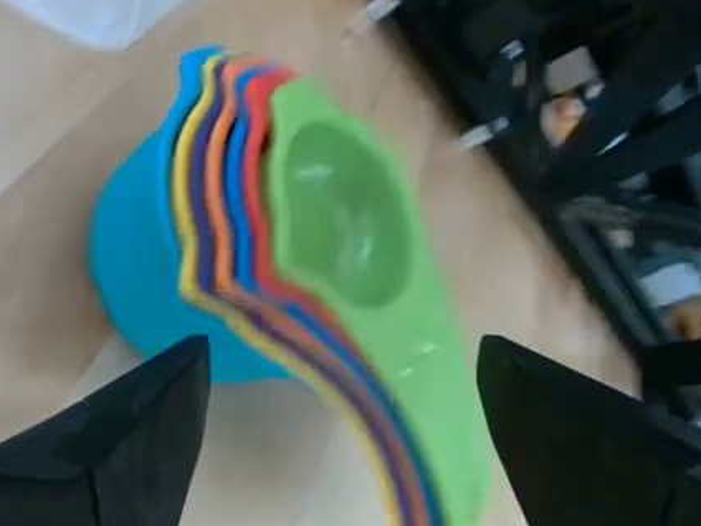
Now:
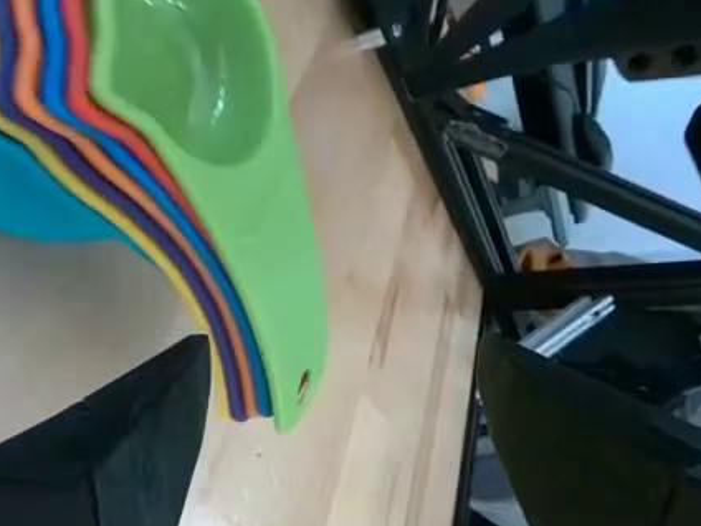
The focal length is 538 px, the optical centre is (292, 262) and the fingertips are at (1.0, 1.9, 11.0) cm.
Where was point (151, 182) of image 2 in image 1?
[325, 336]
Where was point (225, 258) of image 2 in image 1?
[388, 386]
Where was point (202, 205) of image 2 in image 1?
[367, 347]
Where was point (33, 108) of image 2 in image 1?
[231, 288]
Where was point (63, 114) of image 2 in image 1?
[254, 290]
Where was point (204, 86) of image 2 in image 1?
[352, 238]
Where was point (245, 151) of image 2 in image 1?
[396, 289]
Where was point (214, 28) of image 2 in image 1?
[356, 188]
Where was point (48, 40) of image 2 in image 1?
[237, 230]
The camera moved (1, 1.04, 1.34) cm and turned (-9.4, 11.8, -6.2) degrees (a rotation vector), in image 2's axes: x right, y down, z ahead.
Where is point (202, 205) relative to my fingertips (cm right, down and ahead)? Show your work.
In image 1: (367, 347)
Lens distortion: small
Corrected for the turn = (367, 347) rotated by (9.4, -11.8, 6.2) degrees = (251, 259)
Disparity in y = 259 − 205 = 54 px
Pixels from centre = 259 − 262 = -3 px
Depth = (focal length × move down − pixels from centre × move ahead) / disparity = (538 × 1.04 − (-3) × 1.34) / 54 = (559.52 − (-4.02)) / 54 = 563.54 / 54 = 10.4 cm
Right of the camera = (x − centre x) × depth / focal length = (202 − 292) × 10.4 / 538 = -1.7 cm
Down from the camera = (y − centre y) × depth / focal length = (205 − 262) × 10.4 / 538 = -1.1 cm
Offset = (right, down, depth) − fingertips = (-1.7, -1.1, 10.4) − (1.0, 1.9, 11.0) = (-2.7, -3.0, -0.6) cm
Is that point where the fingertips would close? no
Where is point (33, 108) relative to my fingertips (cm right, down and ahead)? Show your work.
In image 1: (231, 288)
Lens distortion: small
Corrected for the turn = (231, 288) rotated by (9.4, -11.8, 6.2) degrees = (116, 185)
Disparity in x = 116 − 33 = 83 px
Pixels from centre = 116 − 292 = -176 px
Depth = (focal length × move right − pixels from centre × move ahead) / disparity = (538 × 1 − (-176) × 1.34) / 83 = (538 − (-235.84)) / 83 = 773.84 / 83 = 9.3 cm
Right of the camera = (x − centre x) × depth / focal length = (33 − 292) × 9.3 / 538 = -4.5 cm
Down from the camera = (y − centre y) × depth / focal length = (108 − 262) × 9.3 / 538 = -2.7 cm
Offset = (right, down, depth) − fingertips = (-4.5, -2.7, 9.3) − (1.0, 1.9, 11.0) = (-5.5, -4.6, -1.7) cm
Is that point where the fingertips would close? no
